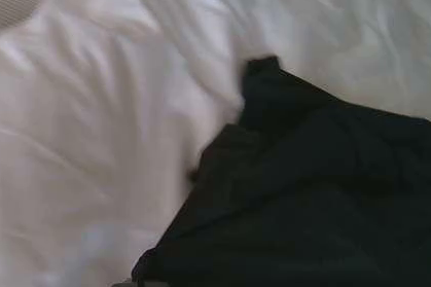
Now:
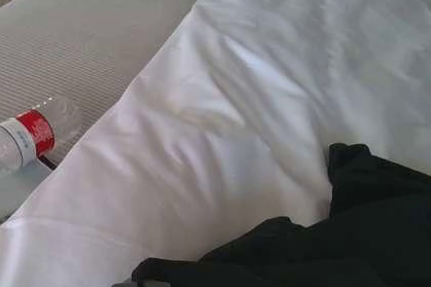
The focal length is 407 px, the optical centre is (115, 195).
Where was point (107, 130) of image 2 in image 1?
[14, 30]
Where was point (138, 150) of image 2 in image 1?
[42, 49]
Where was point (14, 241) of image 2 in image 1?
out of view
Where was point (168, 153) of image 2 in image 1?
[74, 53]
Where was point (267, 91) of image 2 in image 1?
[191, 4]
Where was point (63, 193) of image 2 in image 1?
out of view
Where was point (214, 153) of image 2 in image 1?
[124, 57]
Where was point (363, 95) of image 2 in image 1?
[286, 17]
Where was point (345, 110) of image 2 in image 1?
[266, 30]
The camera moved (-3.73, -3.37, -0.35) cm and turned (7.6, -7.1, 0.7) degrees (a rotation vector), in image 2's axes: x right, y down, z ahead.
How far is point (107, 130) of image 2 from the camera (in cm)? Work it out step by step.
In image 1: (14, 30)
Lens distortion: small
With the camera's turn undone = (14, 30) rotated by (-7.6, 7.1, -0.7) degrees = (68, 94)
Shift in x = 68 - 107 = -39 px
Pixels from centre = 68 - 115 = -47 px
Depth = (focal length * move right - pixels from centre * move ahead) / shift = (407 * (-3.73) - (-47) * (-0.35)) / (-39) = (-1518.11 - 16.45) / (-39) = -1534.56 / (-39) = 39.3 cm
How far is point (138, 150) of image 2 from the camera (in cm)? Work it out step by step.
In image 1: (42, 49)
Lens distortion: small
With the camera's turn undone = (42, 49) rotated by (-7.6, 7.1, -0.7) degrees = (94, 110)
Shift in x = 94 - 138 = -44 px
Pixels from centre = 94 - 115 = -21 px
Depth = (focal length * move right - pixels from centre * move ahead) / shift = (407 * (-3.73) - (-21) * (-0.35)) / (-44) = (-1518.11 - 7.35) / (-44) = -1525.46 / (-44) = 34.7 cm
